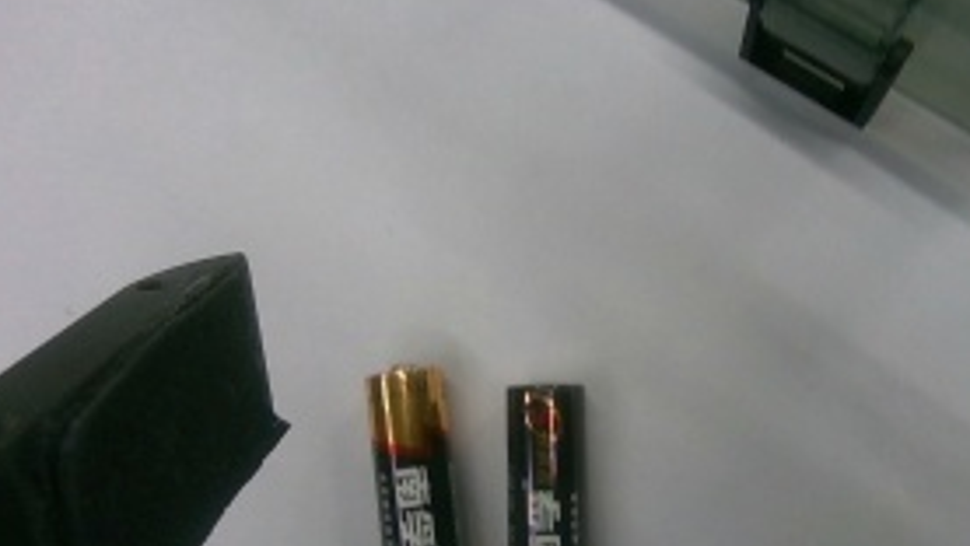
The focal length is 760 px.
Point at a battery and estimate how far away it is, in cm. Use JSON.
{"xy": [404, 390], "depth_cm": 13.7}
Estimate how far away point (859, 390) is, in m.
0.136
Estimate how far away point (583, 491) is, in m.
0.133
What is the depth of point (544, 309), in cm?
14.7
